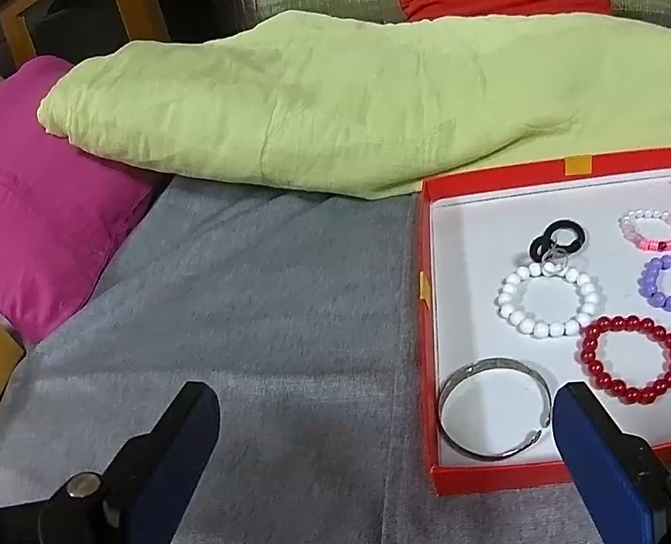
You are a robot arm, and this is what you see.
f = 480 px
How far back is the point at <135, 177> relative to the point at <593, 176>, as seen by the camera? Answer in mm. Just the number.
=> 151
In this picture, how far from the camera is the point at <579, 7>? Answer in mm. Just the number.
=> 674
Please determine whether the point at <334, 155> is closer to the camera than the point at <21, 483>. Answer yes or no.
=> no
At what distance from the camera does the point at <42, 199> appear? Answer in mm. Just the number.
=> 448
What distance is the point at <286, 305> from the camera at? Answer in mm. Just the number.
=> 360
